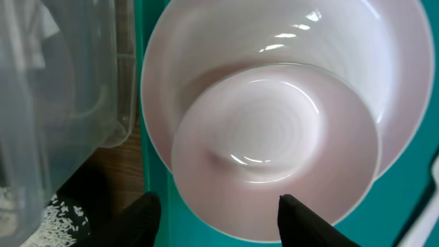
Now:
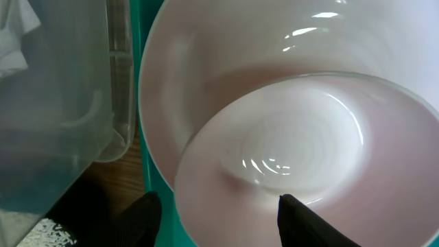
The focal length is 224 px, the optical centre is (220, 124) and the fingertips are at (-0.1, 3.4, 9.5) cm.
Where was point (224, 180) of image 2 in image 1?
[211, 160]
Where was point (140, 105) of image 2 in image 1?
[142, 96]
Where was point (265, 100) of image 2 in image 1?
[241, 91]
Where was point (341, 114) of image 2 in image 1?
[303, 102]
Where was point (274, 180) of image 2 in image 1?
[253, 159]
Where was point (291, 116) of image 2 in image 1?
[262, 103]
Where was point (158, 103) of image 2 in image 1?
[156, 95]
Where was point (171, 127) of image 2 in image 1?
[166, 114]
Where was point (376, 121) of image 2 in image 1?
[328, 105]
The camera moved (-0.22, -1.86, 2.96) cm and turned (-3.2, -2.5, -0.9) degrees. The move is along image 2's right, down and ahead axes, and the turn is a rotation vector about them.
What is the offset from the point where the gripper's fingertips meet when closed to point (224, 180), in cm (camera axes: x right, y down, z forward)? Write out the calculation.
Match in image 1: (211, 160)
Lens distortion: small
Corrected for the turn = (211, 160) rotated by (3.2, 2.5, 0.9) degrees = (220, 147)
Disparity in y = 147 - 180 = -33 px
Pixels from centre = 147 - 124 = 23 px
Depth = (focal length × move down - pixels from centre × move ahead) / disparity = (224 × (-1.86) - 23 × 2.96) / (-33) = (-416.64 - 68.08) / (-33) = -484.72 / (-33) = 14.7 cm
Right of the camera = (x - centre x) × depth / focal length = (224 - 220) × 14.7 / 224 = 0.3 cm
Down from the camera = (y - centre y) × depth / focal length = (180 - 124) × 14.7 / 224 = 3.7 cm
Offset = (right, down, depth) - fingertips = (0.3, 3.7, 14.7) - (-0.1, 3.4, 9.5) = (0.4, 0.3, 5.2) cm
Between the fingers? no
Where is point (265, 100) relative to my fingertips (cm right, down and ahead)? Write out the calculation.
Match in image 1: (241, 91)
Lens distortion: small
Corrected for the turn = (241, 91) rotated by (3.2, 2.5, 0.9) degrees = (252, 78)
Disparity in y = 78 - 100 = -22 px
Pixels from centre = 78 - 124 = -46 px
Depth = (focal length × move down - pixels from centre × move ahead) / disparity = (224 × (-1.86) - (-46) × 2.96) / (-22) = (-416.64 - (-136.16)) / (-22) = -280.48 / (-22) = 12.7 cm
Right of the camera = (x - centre x) × depth / focal length = (265 - 220) × 12.7 / 224 = 2.6 cm
Down from the camera = (y - centre y) × depth / focal length = (100 - 124) × 12.7 / 224 = -1.4 cm
Offset = (right, down, depth) - fingertips = (2.6, -1.4, 12.7) - (-0.1, 3.4, 9.5) = (2.7, -4.8, 3.2) cm
Between the fingers? no
